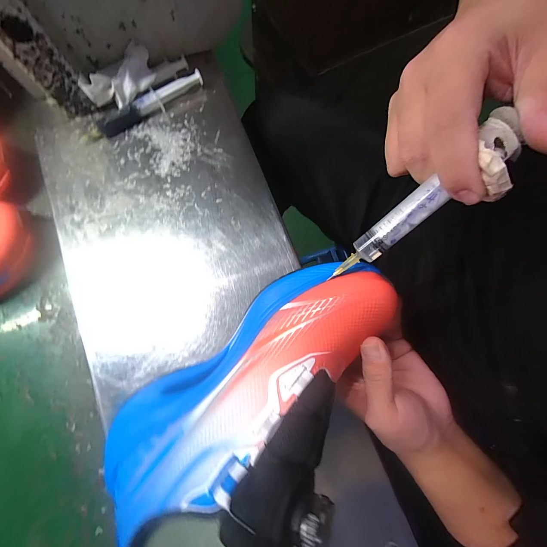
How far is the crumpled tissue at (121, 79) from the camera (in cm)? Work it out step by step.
Opposite edges: (83, 93), (148, 52)
Actual size: about 8.7 cm
Size in the image = sqrt((148 - 83)^2 + (93 - 52)^2) = 77 px
Focal length: about 280 px
Distance from the camera = focal length * actual size / size in the image = 280 * 8.7 / 77 = 31.6 cm
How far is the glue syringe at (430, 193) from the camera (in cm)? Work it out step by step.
Opposite edges: (334, 276), (513, 107)
Actual size: about 14.1 cm
Size in the image = sqrt((513 - 334)^2 + (276 - 107)^2) = 246 px
Distance from the camera = focal length * actual size / size in the image = 280 * 14.1 / 246 = 16.0 cm
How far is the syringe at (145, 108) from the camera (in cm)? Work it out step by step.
Opposite edges: (90, 138), (202, 75)
Actual size: about 15.1 cm
Size in the image = sqrt((202 - 90)^2 + (138 - 75)^2) = 129 px
Distance from the camera = focal length * actual size / size in the image = 280 * 15.1 / 129 = 32.8 cm
